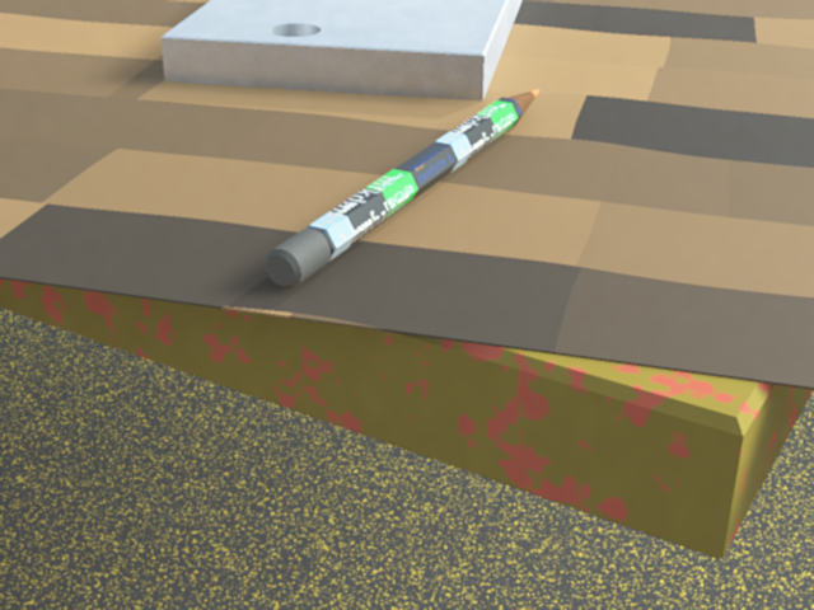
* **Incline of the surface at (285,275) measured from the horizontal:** 90 deg
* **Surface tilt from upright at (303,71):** 0 deg
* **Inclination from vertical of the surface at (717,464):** 0 deg
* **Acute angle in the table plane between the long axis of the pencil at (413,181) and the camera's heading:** 28 deg
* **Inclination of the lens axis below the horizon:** 28 deg
